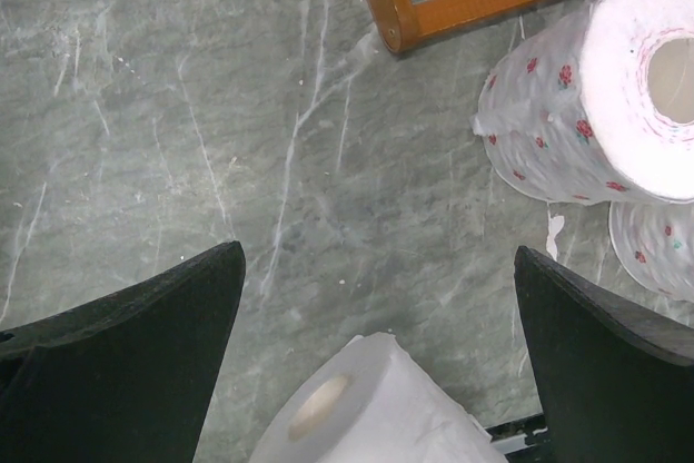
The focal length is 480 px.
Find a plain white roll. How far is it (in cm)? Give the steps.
Position in the image: (622, 117)
Edges: (571, 15), (693, 199)
Span in pixels = √((693 - 571)² + (199 - 15)²) = 221 px
Physical span ≈ 10.5 cm
Depth = focal length × physical span / span in pixels = 480 × 10.5 / 221 = 22.8 cm
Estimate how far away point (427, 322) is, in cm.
31.5
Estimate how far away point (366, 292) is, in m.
0.305
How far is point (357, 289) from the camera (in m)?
0.304
